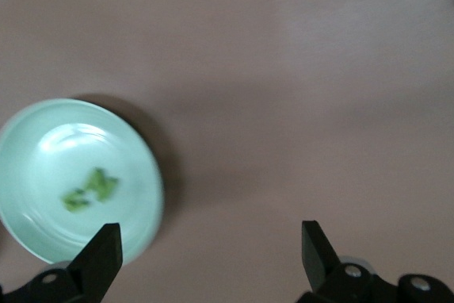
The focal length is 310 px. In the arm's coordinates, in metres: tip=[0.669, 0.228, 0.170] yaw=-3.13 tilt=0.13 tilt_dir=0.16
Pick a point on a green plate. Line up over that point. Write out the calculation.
Green plate: pixel (49, 147)
Going straight down, the gripper lands at: (243, 146)
Gap right in the image ≈ -0.225 m
Gap up in the image ≈ -0.002 m
Image right, in the arm's axes = (cos(yaw), sin(yaw)) = (cos(-3.13), sin(-3.13)) = (-1.000, -0.012)
Image up, in the arm's axes = (-sin(yaw), cos(yaw)) = (0.012, -1.000)
Move = gap right * image right + gap up * image up = -0.225 * (-1.000, -0.012) + (-0.002) * (0.012, -1.000) = (0.225, 0.005) m
New position = tip + move = (0.669, 0.228) + (0.225, 0.005) = (0.894, 0.233) m
Length of the move = sqrt(0.225^2 + 0.005^2) = 0.225 m
Lined up before the move (within 0.02 m)? 0.225 >= 0.02, so no
